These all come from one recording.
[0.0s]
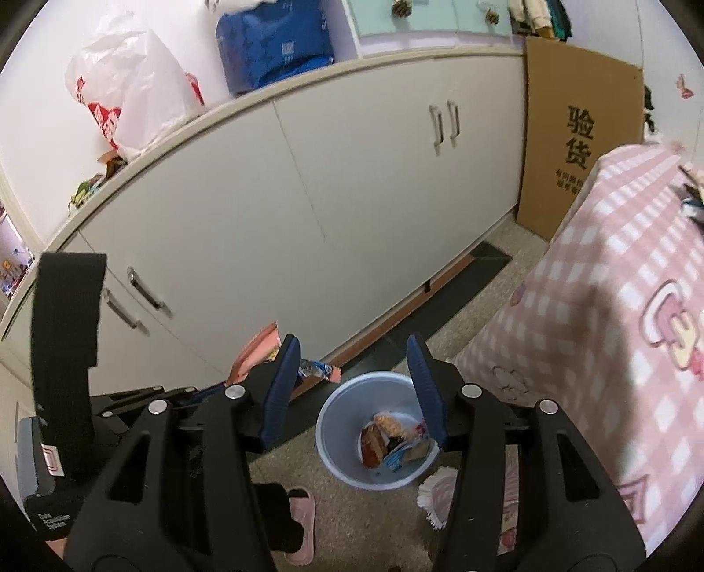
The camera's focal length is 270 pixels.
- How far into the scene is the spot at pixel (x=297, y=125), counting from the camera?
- Looks like 15.6 in.
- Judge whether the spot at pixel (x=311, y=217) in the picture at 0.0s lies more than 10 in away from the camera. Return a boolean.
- true
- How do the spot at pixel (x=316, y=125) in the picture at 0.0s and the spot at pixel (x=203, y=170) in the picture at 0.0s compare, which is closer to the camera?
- I'd say the spot at pixel (x=203, y=170) in the picture at 0.0s.
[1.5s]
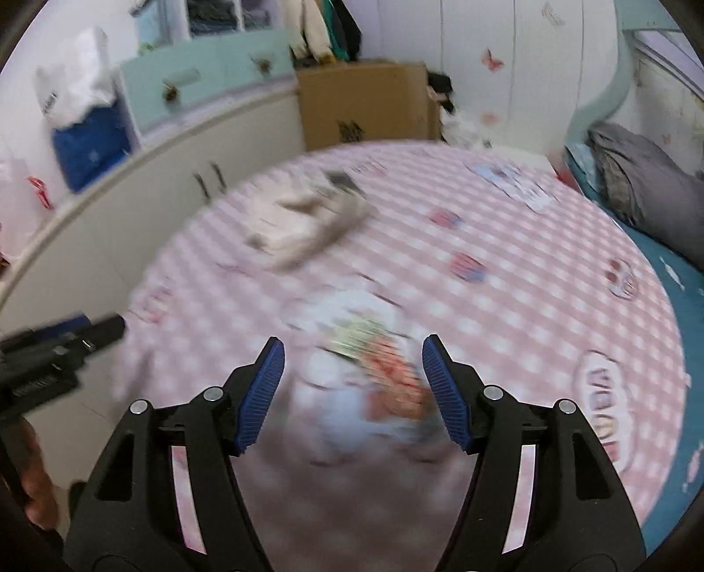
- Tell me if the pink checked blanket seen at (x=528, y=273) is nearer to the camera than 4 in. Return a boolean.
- false
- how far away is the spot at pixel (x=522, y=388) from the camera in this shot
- About 4.8 in.
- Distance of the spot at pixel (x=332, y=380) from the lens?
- Depth: 5.6 in.
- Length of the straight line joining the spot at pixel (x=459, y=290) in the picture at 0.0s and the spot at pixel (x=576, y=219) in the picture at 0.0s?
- It comes to 33.1 in.
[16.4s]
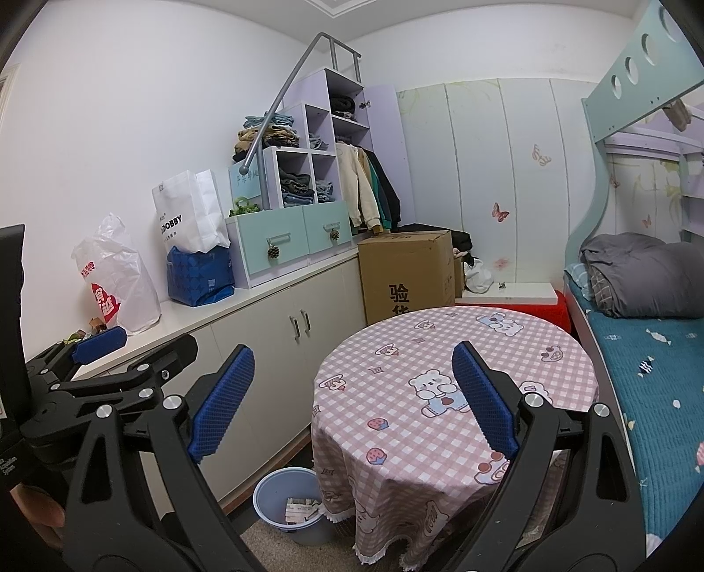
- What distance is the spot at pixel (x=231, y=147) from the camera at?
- The spot at pixel (x=231, y=147) sits about 49.6 in away.
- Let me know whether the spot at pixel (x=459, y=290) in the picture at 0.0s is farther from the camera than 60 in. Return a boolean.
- false
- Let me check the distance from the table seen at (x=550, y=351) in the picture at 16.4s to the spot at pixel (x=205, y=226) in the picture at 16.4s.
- My estimate is 42.2 in.
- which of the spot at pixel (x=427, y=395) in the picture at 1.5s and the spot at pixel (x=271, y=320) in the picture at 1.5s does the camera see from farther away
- The spot at pixel (x=271, y=320) in the picture at 1.5s is farther.
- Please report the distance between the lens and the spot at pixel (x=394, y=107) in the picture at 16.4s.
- Its depth is about 67.3 in.
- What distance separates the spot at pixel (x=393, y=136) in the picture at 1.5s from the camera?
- The camera is 35.2 in from the spot at pixel (x=393, y=136) in the picture at 1.5s.
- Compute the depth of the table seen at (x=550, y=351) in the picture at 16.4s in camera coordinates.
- 16.9 in or so.
